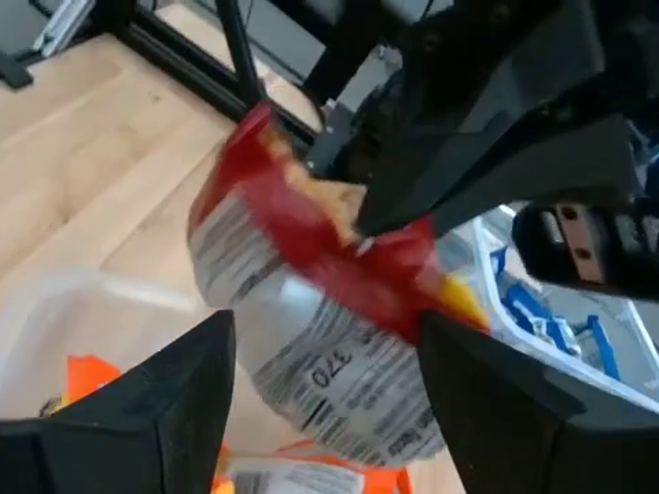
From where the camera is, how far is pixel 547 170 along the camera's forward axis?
13.8cm

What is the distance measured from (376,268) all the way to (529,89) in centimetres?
6.6

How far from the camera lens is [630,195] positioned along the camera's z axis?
0.479 ft

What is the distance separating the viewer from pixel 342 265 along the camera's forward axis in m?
0.119

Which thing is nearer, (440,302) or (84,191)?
(440,302)

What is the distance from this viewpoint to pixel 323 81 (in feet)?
2.996

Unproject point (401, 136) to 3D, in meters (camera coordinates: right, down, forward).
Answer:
(0.022, -0.034, 0.141)

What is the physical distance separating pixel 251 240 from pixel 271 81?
0.624 meters

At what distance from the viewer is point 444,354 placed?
9.3cm

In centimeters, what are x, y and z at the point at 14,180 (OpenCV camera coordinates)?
(-27.0, -5.7, 35.7)

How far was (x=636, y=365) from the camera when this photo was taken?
52.0 cm

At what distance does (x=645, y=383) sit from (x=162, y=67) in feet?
2.194

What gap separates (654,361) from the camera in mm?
510

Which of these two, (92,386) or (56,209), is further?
(56,209)

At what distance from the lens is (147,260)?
1.277 ft

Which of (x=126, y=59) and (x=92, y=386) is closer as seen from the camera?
(x=92, y=386)

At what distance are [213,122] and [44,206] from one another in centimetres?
25.3

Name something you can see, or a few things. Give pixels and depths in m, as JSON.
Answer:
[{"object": "dark red packet", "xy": [313, 297], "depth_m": 0.118}]
